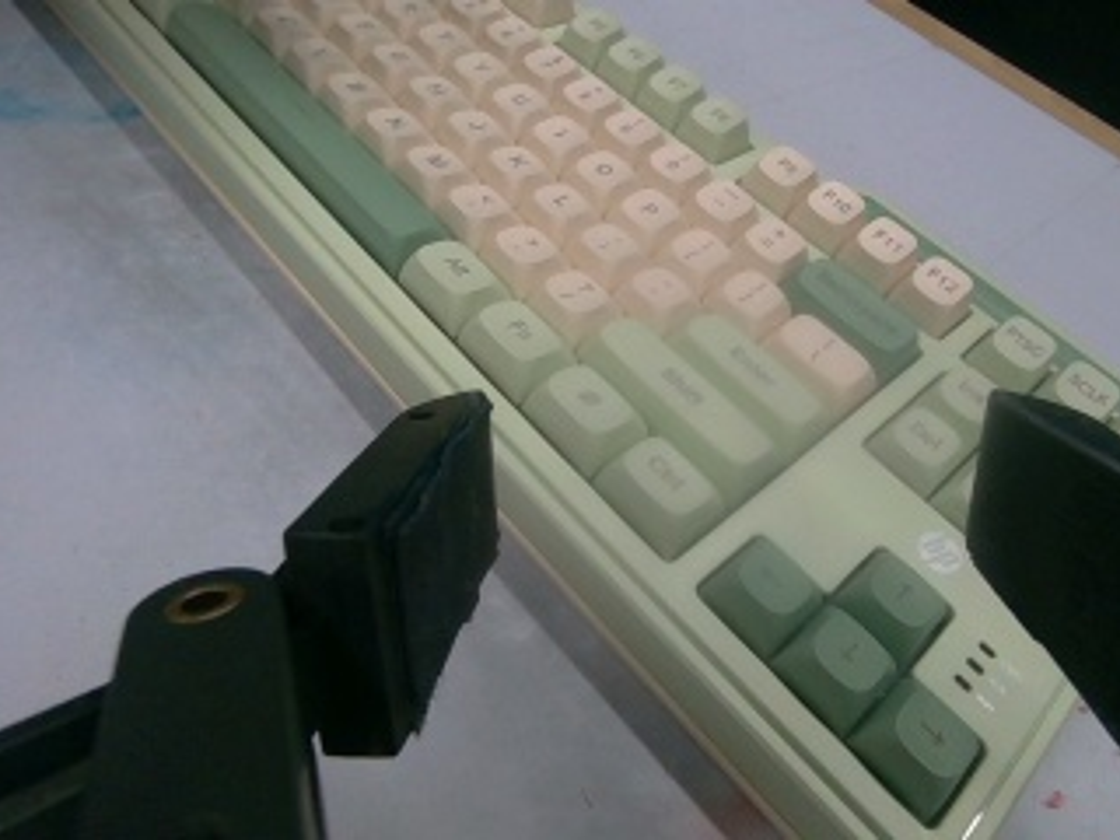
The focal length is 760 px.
Would a ruler show the Ctrl key near [652, 484] as wider than 0.9 cm? Yes
please estimate depth for the Ctrl key near [652, 484] 15.2 cm
